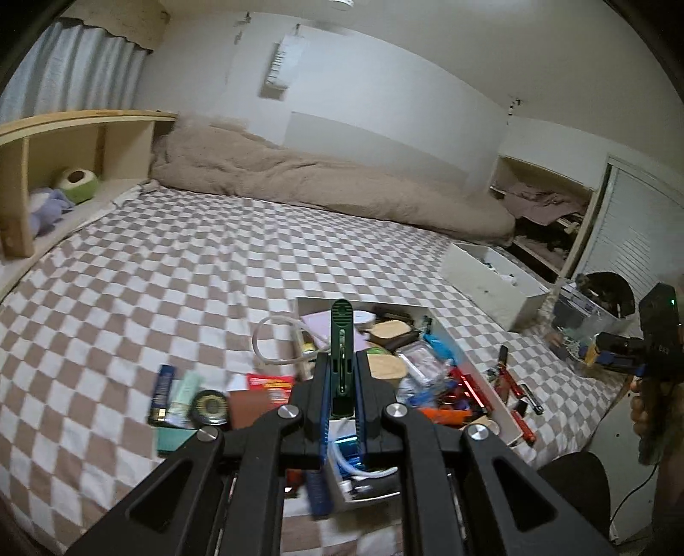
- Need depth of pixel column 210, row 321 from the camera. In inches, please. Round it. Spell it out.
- fifteen inches
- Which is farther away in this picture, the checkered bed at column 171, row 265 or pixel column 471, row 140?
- pixel column 471, row 140
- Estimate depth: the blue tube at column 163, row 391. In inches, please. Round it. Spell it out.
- nine inches
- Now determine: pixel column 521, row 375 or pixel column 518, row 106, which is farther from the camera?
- pixel column 518, row 106
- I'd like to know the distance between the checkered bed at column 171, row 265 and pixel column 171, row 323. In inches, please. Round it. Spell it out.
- seven inches
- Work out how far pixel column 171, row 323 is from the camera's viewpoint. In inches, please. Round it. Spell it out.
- thirteen inches
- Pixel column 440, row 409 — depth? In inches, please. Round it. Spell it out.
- eleven inches
